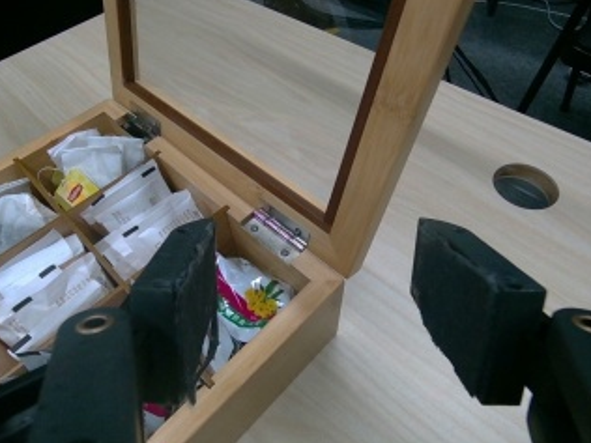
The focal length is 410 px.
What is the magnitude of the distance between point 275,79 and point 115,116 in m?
0.145

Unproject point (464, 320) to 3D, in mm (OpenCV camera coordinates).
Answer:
(32, 19, 78)

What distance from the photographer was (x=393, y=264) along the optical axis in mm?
296

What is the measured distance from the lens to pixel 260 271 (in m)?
0.232

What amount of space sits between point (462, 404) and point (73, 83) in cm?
47.8

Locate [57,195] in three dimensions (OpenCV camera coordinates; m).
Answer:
(-0.161, -0.018, 0.268)

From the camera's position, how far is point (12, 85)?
44.4cm

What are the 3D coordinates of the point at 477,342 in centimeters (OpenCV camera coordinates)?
(3.2, 2.2, 7.3)

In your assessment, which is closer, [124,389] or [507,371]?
[124,389]

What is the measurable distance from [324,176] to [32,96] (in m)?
0.394

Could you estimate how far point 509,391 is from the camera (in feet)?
0.240

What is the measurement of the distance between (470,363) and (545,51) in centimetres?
182.4

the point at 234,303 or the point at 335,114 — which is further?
the point at 234,303

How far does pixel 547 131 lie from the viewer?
0.375 metres

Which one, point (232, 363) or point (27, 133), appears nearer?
point (232, 363)

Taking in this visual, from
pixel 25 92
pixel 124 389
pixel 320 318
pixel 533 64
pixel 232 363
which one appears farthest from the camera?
pixel 533 64

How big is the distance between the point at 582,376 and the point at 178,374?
60 millimetres

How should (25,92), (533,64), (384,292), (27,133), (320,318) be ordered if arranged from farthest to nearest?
(533,64), (25,92), (27,133), (384,292), (320,318)

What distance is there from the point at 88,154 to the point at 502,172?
32.9 cm

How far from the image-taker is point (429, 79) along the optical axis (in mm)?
143

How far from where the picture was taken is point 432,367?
0.829 feet

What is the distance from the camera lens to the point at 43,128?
1.309ft

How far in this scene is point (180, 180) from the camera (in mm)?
257
